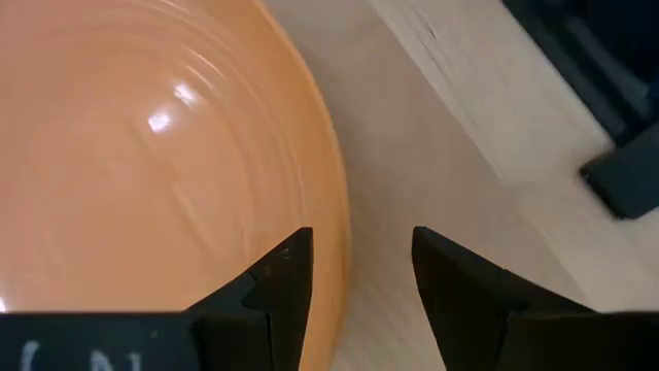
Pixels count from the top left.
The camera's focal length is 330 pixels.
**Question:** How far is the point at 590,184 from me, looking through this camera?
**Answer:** 150 millimeters.

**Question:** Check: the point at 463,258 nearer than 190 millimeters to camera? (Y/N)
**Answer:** Y.

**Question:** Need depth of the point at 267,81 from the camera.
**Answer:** 164 millimeters.

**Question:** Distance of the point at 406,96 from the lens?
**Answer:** 161 millimeters.

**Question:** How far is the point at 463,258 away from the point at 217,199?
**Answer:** 126 millimeters.

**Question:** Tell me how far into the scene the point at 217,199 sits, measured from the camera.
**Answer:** 168 millimeters.

